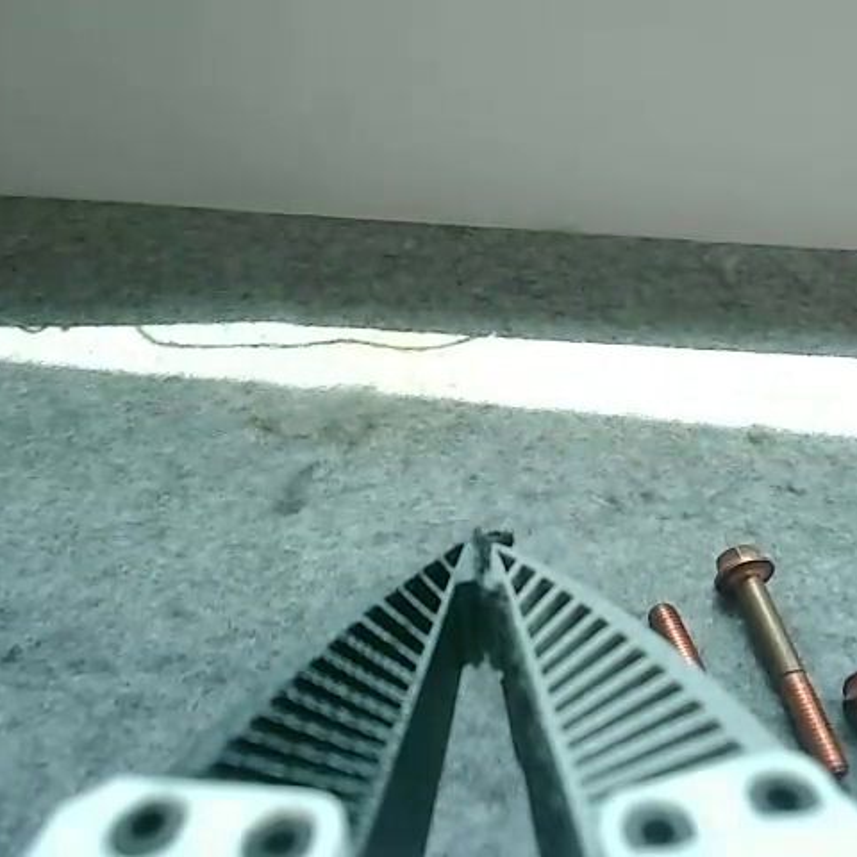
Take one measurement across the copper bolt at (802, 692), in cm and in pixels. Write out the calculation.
Physical size ≈ 7.5 cm
Endpoints: (730, 548), (843, 773)
Apparent size = √((843 − 730)² + (773 − 548)²) = 252 px
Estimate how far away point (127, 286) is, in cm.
39.6
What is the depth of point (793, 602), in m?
0.28
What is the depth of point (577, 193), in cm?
45.7
